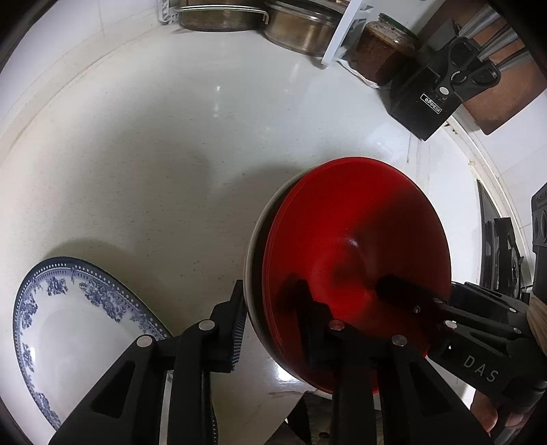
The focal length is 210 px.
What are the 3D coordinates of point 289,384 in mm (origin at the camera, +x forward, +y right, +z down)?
(127, 14, 115)

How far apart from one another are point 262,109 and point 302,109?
46 millimetres

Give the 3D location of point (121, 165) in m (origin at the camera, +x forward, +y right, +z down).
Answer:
(0.145, -0.132, -0.059)

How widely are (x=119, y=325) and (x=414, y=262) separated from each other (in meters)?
0.193

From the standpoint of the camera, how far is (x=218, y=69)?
202 millimetres

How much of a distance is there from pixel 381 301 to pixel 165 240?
156 millimetres

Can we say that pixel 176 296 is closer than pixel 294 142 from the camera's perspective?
Yes

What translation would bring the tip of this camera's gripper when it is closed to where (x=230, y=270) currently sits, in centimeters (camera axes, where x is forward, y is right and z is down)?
(1.3, -2.8, -0.8)

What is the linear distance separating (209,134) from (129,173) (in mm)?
80

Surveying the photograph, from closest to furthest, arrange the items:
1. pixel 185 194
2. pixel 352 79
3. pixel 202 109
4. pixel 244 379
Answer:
pixel 244 379 < pixel 185 194 < pixel 202 109 < pixel 352 79

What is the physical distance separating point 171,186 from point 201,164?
30mm

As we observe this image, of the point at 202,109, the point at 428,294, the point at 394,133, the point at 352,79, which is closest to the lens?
the point at 428,294

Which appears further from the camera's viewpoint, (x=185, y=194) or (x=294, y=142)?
(x=294, y=142)

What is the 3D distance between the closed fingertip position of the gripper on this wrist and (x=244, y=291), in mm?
39

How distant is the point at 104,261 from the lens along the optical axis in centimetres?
12.3

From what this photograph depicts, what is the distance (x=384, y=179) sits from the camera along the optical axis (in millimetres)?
102

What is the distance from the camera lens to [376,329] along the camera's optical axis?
0.382 feet

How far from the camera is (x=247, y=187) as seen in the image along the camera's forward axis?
163mm

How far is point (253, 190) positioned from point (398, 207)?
10.7 centimetres

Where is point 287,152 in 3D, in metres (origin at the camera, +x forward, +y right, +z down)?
(0.181, 0.014, -0.071)

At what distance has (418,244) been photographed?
0.359 ft

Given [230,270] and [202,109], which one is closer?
[230,270]

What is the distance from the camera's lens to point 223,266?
14.3cm

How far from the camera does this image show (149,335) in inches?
2.59

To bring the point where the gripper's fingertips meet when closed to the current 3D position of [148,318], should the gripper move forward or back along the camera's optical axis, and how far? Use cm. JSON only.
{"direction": "back", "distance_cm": 3.0}

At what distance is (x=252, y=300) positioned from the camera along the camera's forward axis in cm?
8.6

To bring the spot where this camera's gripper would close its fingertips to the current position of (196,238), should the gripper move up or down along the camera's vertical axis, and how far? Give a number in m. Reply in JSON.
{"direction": "up", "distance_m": 0.030}
